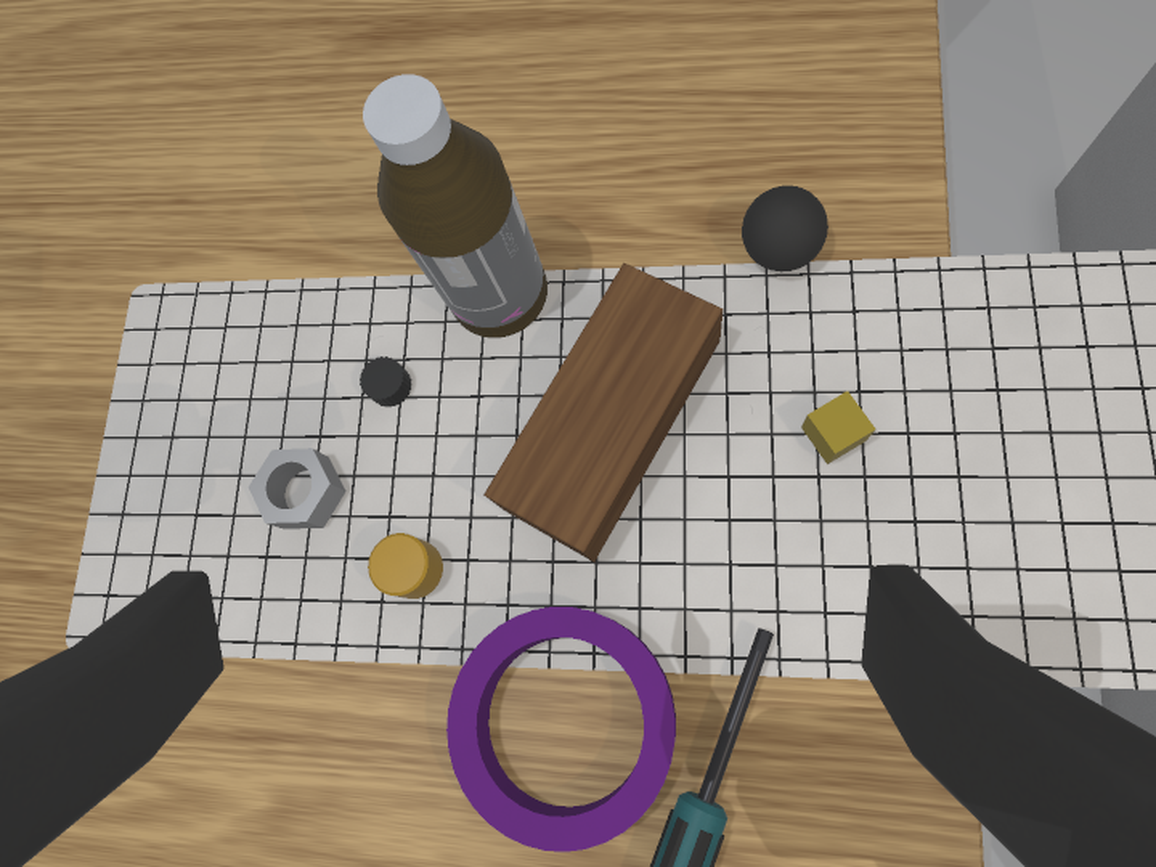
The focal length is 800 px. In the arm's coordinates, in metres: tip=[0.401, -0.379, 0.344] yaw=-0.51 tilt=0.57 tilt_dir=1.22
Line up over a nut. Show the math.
Nut: pixel (280, 479)
Where the gripper would land: (638, 641)
Offset right in the picture ≈ -0.188 m
Offset up in the picture ≈ 0.084 m
Picture right, in the arm's axes = (cos(yaw), sin(yaw)) = (cos(-0.51), sin(-0.51)) = (0.873, -0.488)
Picture up, in the arm's axes = (-sin(yaw), cos(yaw)) = (0.488, 0.873)
Move = offset right × picture right + offset up × picture up = -0.188 × (0.873, -0.488) + 0.084 × (0.488, 0.873) = (-0.123, 0.165) m
Goal = tip + move = (0.401, -0.379) + (-0.123, 0.165) = (0.278, -0.214) m
Distance to move = √((-0.123)² + 0.165²) = 0.206 m
Lined up already (within 0.02 m)? 0.206 ≥ 0.02, so no
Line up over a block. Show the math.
Block: pixel (607, 411)
Where the gripper would land: (638, 641)
Offset right in the picture ≈ -0.010 m
Offset up in the picture ≈ 0.103 m
Picture right, in the arm's axes = (cos(yaw), sin(yaw)) = (cos(-0.51), sin(-0.51)) = (0.873, -0.488)
Picture up, in the arm's axes = (-sin(yaw), cos(yaw)) = (0.488, 0.873)
Move = offset right × picture right + offset up × picture up = -0.010 × (0.873, -0.488) + 0.103 × (0.488, 0.873) = (0.042, 0.095) m
Goal = tip + move = (0.401, -0.379) + (0.042, 0.095) = (0.443, -0.284) m
Distance to move = √(0.042² + 0.095²) = 0.104 m
Lined up already (within 0.02 m)? 0.104 ≥ 0.02, so no
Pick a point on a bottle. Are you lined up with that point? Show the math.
Bottle: pixel (455, 209)
Where the gripper would land: (638, 641)
Offset right in the picture ≈ -0.064 m
Offset up in the picture ≈ 0.169 m
Picture right, in the arm's axes = (cos(yaw), sin(yaw)) = (cos(-0.51), sin(-0.51)) = (0.873, -0.488)
Picture up, in the arm's axes = (-sin(yaw), cos(yaw)) = (0.488, 0.873)
Move = offset right × picture right + offset up × picture up = -0.064 × (0.873, -0.488) + 0.169 × (0.488, 0.873) = (0.027, 0.179) m
Goal = tip + move = (0.401, -0.379) + (0.027, 0.179) = (0.428, -0.200) m
Distance to move = √(0.027² + 0.179²) = 0.181 m
Lined up (within 0.02 m)? 0.181 ≥ 0.02, so no
